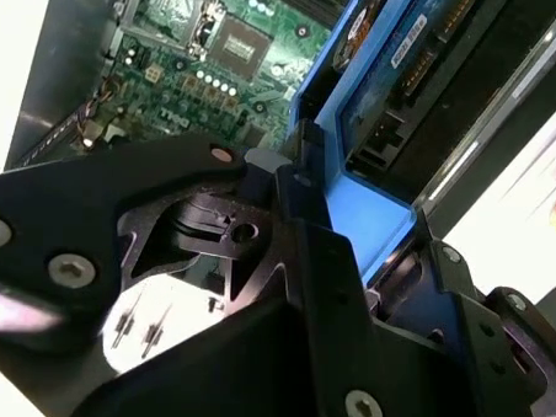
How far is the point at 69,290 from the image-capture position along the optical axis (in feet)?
0.221

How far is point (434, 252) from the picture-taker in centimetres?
12.3

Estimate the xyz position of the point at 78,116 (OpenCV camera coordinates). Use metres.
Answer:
(-0.166, -0.077, 0.417)

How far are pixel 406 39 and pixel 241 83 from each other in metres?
0.300

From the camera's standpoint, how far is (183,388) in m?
0.065

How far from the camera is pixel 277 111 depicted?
1.397ft

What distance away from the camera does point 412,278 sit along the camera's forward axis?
4.94 inches

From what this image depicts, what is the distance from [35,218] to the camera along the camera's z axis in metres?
0.075

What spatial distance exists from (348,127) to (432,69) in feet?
0.105

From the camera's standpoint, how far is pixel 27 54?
0.271 meters

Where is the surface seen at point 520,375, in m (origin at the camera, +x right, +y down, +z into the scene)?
(0.045, 0.031, 0.086)

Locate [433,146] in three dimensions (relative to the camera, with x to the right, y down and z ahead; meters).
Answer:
(0.043, -0.017, 0.132)

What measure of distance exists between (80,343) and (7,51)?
10.08 inches

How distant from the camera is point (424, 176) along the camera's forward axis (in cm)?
13.6

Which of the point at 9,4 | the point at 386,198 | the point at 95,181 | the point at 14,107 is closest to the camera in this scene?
the point at 95,181

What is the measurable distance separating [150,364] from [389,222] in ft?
0.278

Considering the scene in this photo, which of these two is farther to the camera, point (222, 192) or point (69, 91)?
point (69, 91)

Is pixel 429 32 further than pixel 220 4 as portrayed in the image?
No

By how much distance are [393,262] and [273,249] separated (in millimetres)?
48

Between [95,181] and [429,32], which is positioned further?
[429,32]

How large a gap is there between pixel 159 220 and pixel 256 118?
1.104 ft

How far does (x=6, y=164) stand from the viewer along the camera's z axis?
0.315 m

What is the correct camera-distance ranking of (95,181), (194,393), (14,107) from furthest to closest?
(14,107), (95,181), (194,393)
